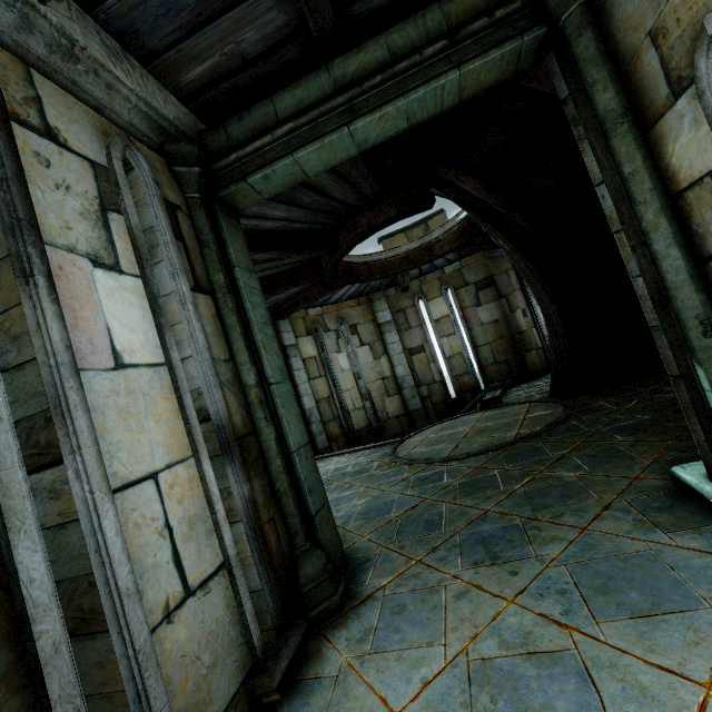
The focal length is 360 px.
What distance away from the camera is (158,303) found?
7.34ft

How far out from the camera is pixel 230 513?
2393 millimetres

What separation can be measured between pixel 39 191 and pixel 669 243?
3.63 m

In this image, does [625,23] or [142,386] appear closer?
[142,386]

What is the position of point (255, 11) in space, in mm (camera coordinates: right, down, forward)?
(-734, -2509, 2594)

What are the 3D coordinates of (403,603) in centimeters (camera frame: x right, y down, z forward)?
(34, 177, 255)

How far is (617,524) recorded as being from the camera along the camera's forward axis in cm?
264

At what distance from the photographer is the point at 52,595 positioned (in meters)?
1.28

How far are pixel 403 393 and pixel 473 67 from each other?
9.28 m

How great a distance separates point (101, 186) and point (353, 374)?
9143 millimetres

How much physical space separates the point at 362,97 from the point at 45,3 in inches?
77.2

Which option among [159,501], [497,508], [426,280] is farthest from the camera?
[426,280]

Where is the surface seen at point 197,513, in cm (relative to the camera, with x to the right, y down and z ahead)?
(-91, 90, 204)

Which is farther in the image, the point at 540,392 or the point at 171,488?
the point at 540,392

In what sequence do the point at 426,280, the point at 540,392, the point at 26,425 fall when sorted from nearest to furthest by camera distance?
1. the point at 26,425
2. the point at 540,392
3. the point at 426,280

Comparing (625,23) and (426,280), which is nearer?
(625,23)

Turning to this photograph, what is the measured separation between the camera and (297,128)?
2.95m

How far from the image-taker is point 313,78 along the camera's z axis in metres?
2.92

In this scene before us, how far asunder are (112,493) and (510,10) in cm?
388

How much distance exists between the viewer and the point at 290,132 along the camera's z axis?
2.98 metres

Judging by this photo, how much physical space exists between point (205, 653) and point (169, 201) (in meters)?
2.96

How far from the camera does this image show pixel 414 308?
1159cm

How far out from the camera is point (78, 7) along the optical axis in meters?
2.24
